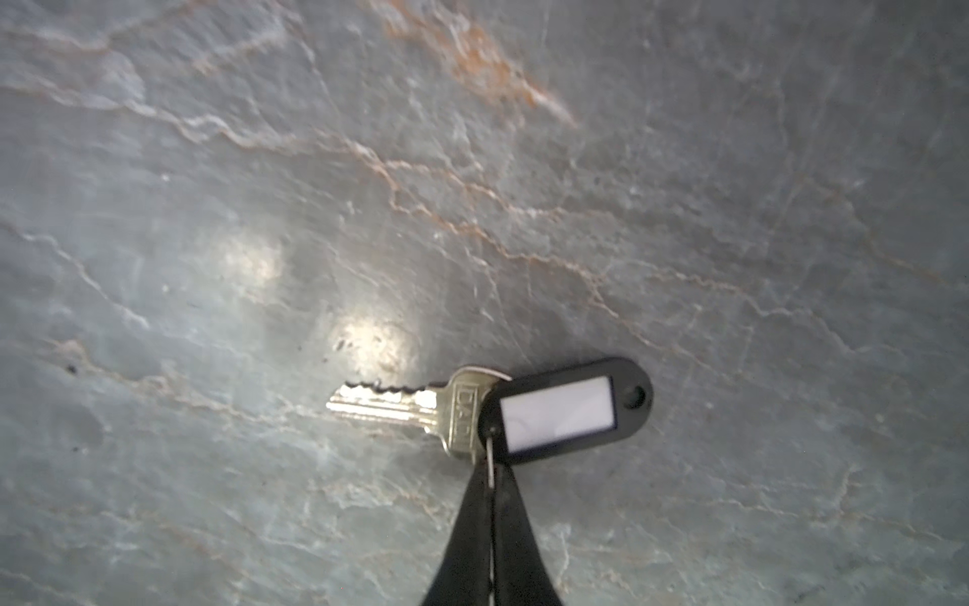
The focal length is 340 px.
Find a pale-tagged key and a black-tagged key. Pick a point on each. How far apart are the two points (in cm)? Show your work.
Pale-tagged key: at (439, 409), depth: about 9.6 cm
Black-tagged key: at (553, 413), depth: about 9.4 cm
Gap in the image plane: about 3.2 cm
Depth gap = 9.6 - 9.4 = 0.2 cm
Distance = sqrt(gap in the image plane^2 + depth gap^2) = sqrt(3.2^2 + 0.2^2) = 3.2 cm
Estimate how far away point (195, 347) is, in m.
0.093
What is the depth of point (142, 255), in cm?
8.7
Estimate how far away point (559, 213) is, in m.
0.084
